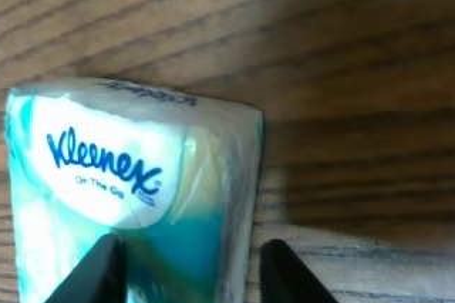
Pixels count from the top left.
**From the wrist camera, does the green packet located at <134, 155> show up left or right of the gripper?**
Left.

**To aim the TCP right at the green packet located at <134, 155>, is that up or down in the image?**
Up.

